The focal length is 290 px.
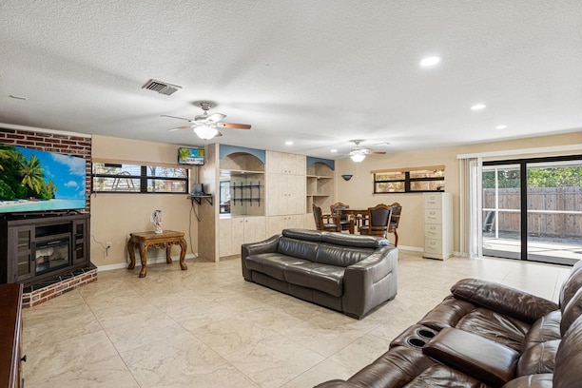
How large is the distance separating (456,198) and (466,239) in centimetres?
92

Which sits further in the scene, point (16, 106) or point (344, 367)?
point (16, 106)

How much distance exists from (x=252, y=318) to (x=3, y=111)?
4083mm

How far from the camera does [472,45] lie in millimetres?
2204

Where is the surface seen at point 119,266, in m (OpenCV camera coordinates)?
(-3.22, 1.37, 5.49)

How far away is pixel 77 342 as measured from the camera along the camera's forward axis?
2.67 metres

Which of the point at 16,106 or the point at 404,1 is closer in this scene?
the point at 404,1

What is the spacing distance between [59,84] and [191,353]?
9.33ft

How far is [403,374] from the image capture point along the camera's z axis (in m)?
1.45

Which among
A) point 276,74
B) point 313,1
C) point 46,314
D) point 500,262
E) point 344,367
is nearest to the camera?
point 313,1

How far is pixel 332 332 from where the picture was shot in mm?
2892

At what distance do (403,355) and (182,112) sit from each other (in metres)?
3.64

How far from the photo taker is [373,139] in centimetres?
580

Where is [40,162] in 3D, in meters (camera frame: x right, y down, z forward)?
(-3.60, -0.46, 4.21)

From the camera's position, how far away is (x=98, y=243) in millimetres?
5276

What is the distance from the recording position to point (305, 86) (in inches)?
118

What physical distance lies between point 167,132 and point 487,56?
458 cm

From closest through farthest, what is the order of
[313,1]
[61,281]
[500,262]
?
[313,1] < [61,281] < [500,262]

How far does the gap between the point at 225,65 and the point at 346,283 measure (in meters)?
2.49

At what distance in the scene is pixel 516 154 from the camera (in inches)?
231

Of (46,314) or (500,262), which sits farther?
(500,262)

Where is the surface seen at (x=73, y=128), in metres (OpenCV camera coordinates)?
(-3.51, -1.05, 4.73)

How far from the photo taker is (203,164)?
6.33 m
